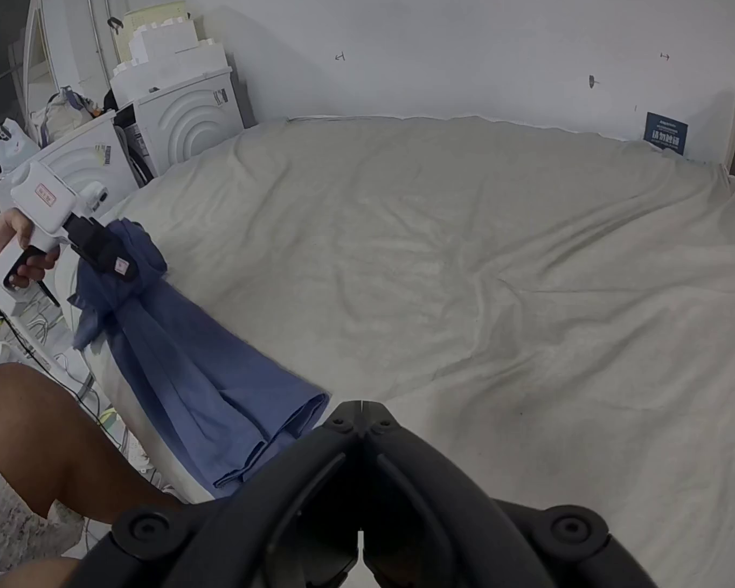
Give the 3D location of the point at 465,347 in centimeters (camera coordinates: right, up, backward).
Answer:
(9.1, -5.1, -27.4)

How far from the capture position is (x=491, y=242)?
37.0cm

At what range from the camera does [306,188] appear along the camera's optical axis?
0.570 meters

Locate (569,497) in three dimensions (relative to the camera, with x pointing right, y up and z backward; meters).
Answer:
(0.149, -0.154, -0.162)

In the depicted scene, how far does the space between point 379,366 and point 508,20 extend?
1.119m

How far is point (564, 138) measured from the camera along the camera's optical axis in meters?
0.672

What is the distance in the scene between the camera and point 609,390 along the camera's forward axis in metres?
0.210

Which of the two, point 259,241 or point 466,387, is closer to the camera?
point 466,387

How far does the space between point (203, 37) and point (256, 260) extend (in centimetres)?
178.3

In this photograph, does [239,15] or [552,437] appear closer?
[552,437]

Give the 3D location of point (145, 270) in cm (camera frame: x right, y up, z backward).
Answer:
(-32.6, 2.8, -37.1)

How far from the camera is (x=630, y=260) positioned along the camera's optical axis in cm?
30.3

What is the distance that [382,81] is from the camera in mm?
1020

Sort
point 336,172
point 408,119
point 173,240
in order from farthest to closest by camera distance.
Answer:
point 408,119 > point 336,172 > point 173,240

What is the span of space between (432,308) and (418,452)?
0.249m

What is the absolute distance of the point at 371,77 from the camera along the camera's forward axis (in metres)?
1.030

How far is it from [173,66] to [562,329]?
5.328 ft

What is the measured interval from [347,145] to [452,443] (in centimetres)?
74.3

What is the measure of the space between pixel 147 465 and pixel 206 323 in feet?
2.255

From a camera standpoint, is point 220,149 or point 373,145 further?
point 220,149

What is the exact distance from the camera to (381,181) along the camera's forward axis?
543 mm

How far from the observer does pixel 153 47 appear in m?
0.795

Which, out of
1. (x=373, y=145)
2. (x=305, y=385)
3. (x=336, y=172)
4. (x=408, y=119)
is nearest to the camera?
(x=305, y=385)
